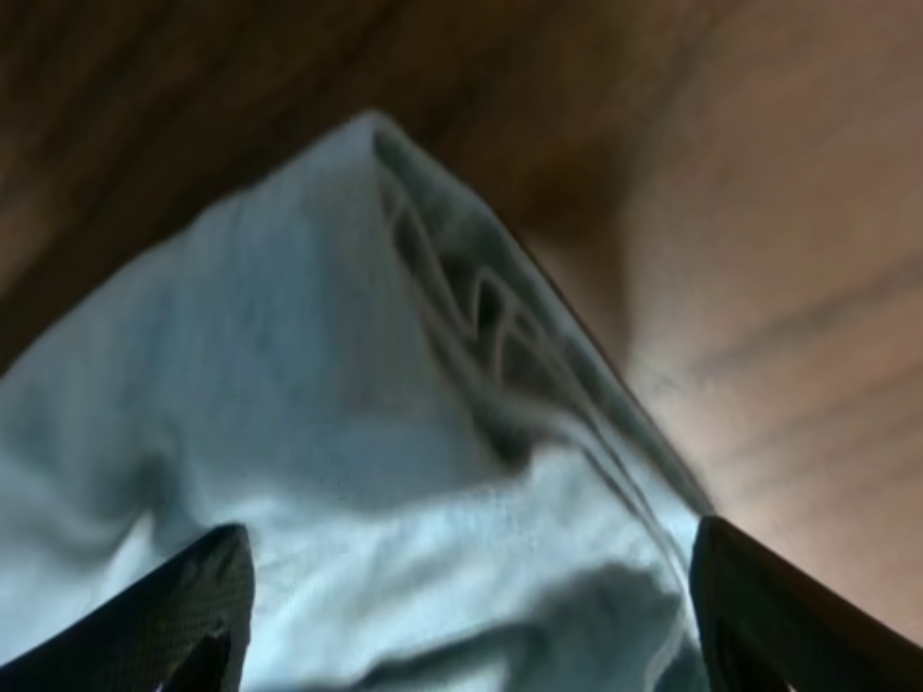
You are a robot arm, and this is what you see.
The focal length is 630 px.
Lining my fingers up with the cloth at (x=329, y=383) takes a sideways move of two centimetres left.
